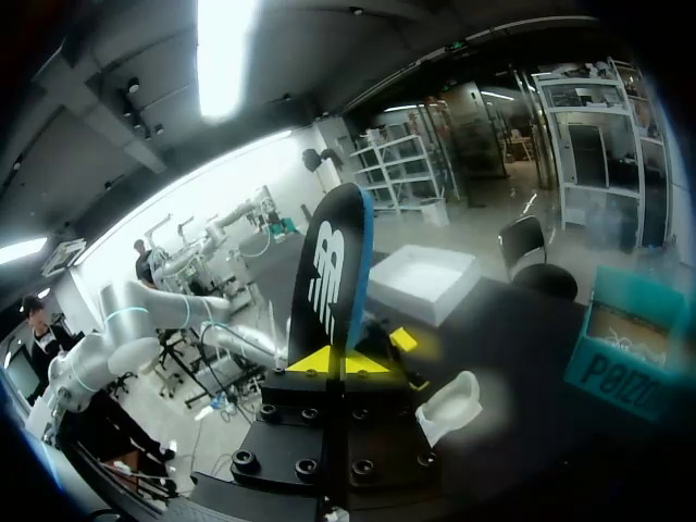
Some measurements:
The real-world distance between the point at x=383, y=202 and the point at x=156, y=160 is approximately 4.81 m.
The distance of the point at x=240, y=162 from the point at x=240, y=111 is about 1.14 m.
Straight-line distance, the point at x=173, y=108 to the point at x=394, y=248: 4.07 m.
